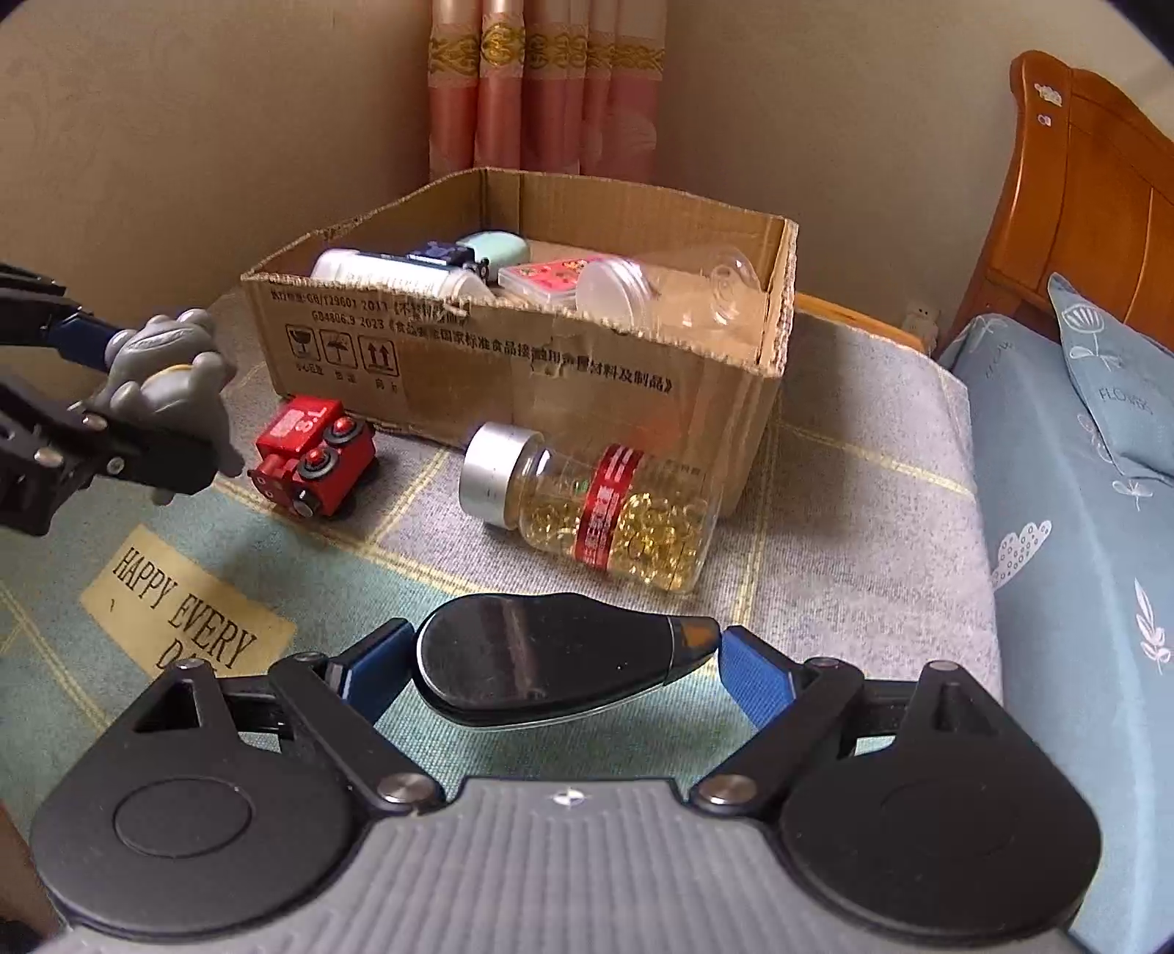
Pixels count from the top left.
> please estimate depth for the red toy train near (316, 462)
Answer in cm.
About 20.4 cm
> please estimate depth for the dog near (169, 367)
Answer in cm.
About 13.4 cm
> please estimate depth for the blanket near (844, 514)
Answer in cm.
About 24.3 cm
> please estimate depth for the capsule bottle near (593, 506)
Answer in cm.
About 18.5 cm
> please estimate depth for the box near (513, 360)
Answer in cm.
About 20.5 cm
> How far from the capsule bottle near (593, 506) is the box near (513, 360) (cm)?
About 6.6 cm
